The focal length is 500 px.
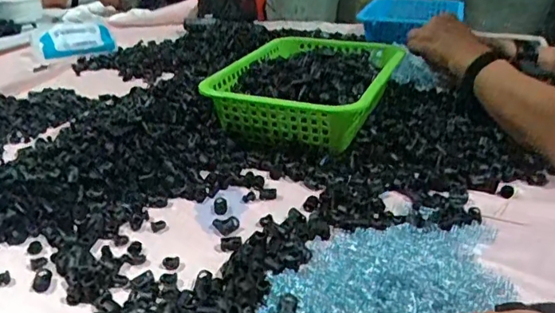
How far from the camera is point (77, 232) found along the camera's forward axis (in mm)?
483

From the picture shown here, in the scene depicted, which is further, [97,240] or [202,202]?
[202,202]

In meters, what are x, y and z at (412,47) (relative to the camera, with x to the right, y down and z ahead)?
(0.209, -0.168, 0.777)

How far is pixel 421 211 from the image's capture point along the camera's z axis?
0.50m

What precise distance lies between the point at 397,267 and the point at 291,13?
90.05 inches

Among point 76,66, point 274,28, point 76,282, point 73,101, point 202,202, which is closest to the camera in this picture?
point 76,282

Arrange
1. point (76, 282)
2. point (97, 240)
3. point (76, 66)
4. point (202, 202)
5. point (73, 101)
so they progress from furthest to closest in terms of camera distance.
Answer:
point (76, 66)
point (73, 101)
point (202, 202)
point (97, 240)
point (76, 282)

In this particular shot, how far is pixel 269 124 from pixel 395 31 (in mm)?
545

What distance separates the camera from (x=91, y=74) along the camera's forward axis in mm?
930

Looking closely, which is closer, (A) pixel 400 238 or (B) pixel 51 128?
(A) pixel 400 238

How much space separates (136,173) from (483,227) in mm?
364

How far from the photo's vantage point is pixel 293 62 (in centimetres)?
68.5

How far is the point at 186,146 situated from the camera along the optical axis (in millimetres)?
609

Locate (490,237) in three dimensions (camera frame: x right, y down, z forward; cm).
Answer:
(20.2, 7.7, 47.8)

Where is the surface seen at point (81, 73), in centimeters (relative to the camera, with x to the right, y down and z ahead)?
(-36.5, -15.4, 93.8)

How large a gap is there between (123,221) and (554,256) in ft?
1.33

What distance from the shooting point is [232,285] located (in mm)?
398

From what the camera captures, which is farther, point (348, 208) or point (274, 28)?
point (274, 28)

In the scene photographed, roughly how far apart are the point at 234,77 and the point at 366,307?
15.58 inches

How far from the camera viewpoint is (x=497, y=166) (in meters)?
0.59

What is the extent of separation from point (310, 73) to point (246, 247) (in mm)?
310

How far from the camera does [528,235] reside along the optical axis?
18.73 inches

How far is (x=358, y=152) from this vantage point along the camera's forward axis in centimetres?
60.8
